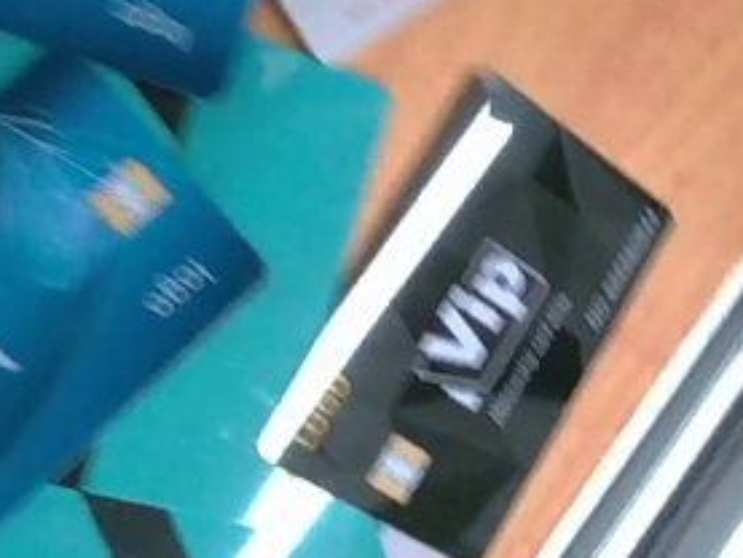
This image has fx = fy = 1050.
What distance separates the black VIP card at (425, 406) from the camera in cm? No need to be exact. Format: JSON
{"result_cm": 21}
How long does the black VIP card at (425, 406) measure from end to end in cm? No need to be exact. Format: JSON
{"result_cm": 8}
